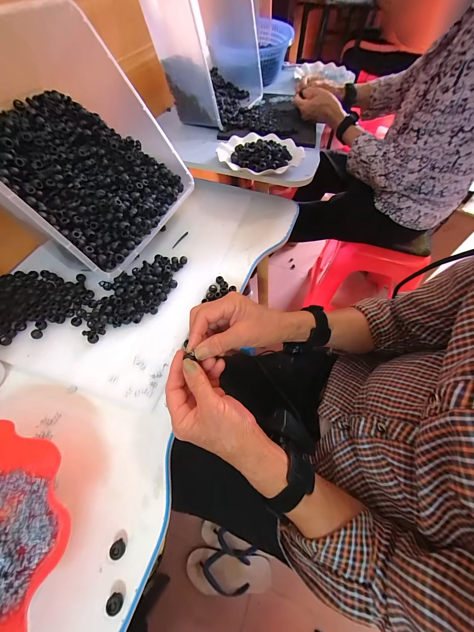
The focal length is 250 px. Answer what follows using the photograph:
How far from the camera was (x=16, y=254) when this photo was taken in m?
0.50

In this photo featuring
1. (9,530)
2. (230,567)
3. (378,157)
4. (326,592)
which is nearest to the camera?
(326,592)

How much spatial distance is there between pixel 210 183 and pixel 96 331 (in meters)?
0.47

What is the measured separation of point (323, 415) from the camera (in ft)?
1.23

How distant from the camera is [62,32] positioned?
365 millimetres

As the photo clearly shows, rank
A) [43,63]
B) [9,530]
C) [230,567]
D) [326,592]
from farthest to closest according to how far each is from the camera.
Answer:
[230,567]
[43,63]
[9,530]
[326,592]

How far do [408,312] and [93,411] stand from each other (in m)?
0.46

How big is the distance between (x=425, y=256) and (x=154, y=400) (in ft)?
2.76

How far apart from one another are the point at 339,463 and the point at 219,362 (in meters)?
0.22

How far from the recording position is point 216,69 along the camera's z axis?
30.01 inches

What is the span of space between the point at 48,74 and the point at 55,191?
0.20m

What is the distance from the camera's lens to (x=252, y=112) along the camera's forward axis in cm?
68.1

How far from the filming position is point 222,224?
21.78 inches

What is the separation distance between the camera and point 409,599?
0.678ft

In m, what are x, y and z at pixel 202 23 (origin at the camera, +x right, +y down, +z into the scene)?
(-0.110, -0.924, 0.780)

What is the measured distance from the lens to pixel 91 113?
47.1 cm

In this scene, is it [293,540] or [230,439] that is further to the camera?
[293,540]

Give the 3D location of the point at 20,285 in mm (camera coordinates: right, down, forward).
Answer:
(-393, -56, 447)

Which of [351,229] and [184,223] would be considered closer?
[184,223]

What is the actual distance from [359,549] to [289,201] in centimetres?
62.1

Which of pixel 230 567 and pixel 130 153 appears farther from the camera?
pixel 230 567

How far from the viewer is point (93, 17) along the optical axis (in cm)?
52.2

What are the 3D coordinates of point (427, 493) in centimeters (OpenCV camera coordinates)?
(16.8, 15.6, 21.7)
